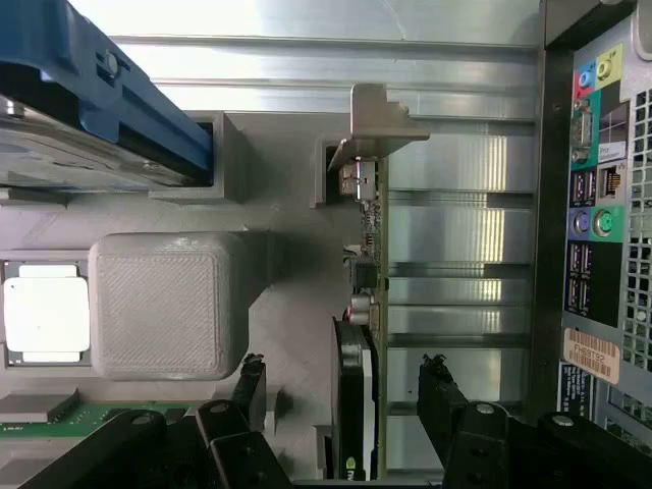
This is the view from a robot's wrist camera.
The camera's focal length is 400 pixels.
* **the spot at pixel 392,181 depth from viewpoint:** 22 cm
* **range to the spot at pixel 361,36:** 21 cm
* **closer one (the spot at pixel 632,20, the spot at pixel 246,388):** The spot at pixel 246,388
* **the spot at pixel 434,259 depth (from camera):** 22 cm
